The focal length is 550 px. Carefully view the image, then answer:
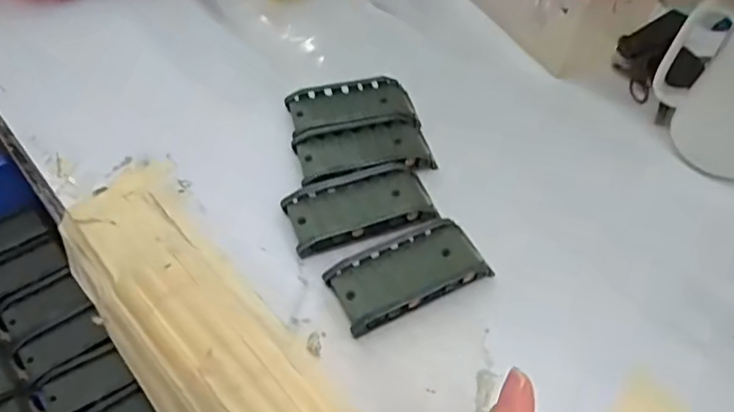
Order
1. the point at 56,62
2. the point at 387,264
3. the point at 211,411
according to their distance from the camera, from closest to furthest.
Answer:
the point at 211,411, the point at 387,264, the point at 56,62

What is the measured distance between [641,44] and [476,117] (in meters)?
0.146

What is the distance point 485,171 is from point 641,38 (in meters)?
0.167

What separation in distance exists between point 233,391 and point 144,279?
3.61 inches

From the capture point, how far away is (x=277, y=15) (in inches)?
20.23

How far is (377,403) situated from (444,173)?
0.242 meters

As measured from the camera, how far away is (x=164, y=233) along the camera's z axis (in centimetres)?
35.0

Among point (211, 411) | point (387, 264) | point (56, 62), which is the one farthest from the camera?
point (56, 62)

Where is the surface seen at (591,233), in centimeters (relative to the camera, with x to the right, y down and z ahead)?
(18.9, 2.3, 46.3)

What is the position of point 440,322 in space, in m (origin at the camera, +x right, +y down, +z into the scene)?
(0.043, 0.069, 0.325)

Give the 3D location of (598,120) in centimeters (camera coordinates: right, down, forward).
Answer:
(19.9, -7.3, 47.1)

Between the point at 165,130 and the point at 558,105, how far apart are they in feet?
1.083

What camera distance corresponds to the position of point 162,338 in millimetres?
306

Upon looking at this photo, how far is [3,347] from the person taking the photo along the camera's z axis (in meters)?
0.470

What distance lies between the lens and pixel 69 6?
0.506 meters

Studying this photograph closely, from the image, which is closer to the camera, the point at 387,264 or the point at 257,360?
the point at 257,360

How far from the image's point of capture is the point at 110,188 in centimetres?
37.6

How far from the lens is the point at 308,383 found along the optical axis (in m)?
0.294

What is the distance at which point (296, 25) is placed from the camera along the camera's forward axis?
51.6 cm

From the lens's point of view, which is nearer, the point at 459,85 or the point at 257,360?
the point at 257,360

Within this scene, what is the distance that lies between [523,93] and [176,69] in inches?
11.99

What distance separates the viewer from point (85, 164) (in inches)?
15.20

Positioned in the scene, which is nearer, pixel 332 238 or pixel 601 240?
pixel 332 238
